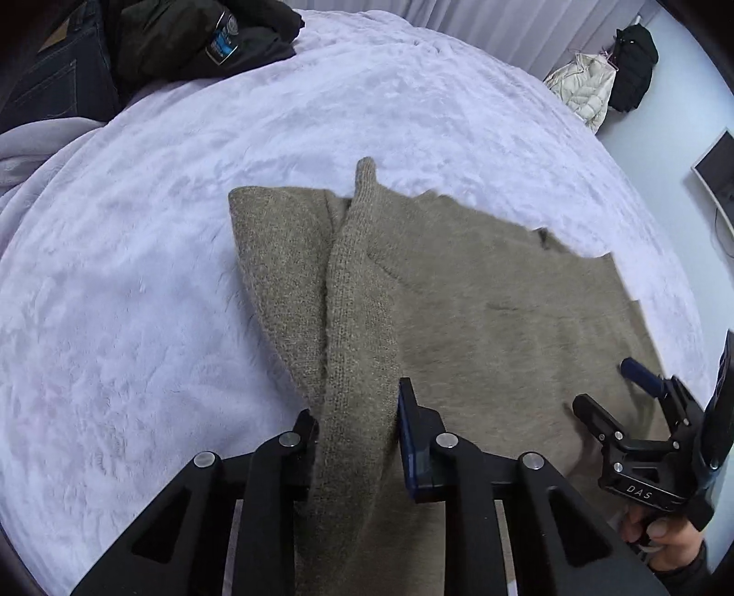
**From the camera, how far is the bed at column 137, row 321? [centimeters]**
13.0

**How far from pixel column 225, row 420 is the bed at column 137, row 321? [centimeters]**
8.4

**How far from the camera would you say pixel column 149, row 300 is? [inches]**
5.4

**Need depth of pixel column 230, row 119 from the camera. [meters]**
0.227

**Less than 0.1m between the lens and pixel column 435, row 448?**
yes

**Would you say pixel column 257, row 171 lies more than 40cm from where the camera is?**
no

